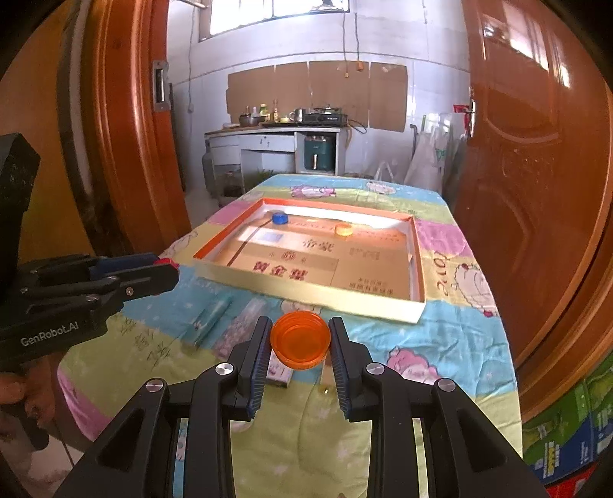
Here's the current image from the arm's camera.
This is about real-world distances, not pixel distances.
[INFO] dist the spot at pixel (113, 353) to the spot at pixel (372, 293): 13 in
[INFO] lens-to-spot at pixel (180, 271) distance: 13 in
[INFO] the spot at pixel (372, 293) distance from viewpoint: 11 in
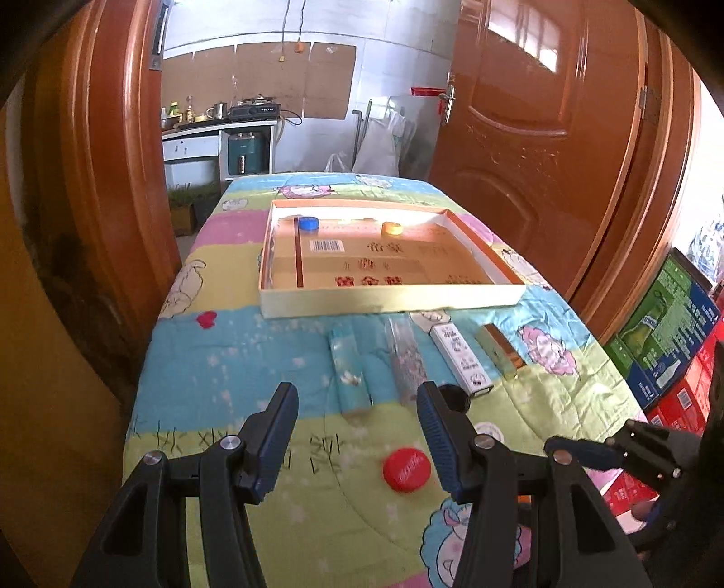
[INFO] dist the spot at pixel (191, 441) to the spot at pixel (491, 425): 8 in
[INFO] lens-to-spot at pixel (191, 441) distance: 6 in
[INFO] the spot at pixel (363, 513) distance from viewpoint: 5 in
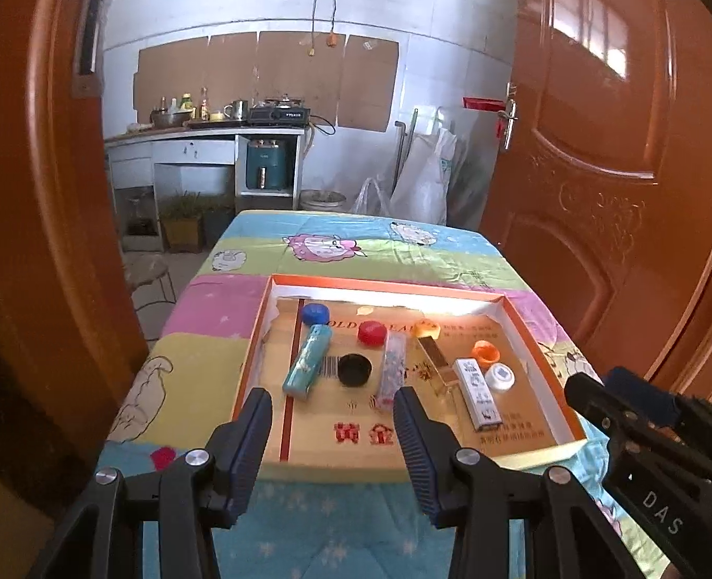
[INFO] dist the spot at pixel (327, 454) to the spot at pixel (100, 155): 11 in
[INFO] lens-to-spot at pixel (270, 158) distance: 64 in
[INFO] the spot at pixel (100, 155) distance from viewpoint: 7 in
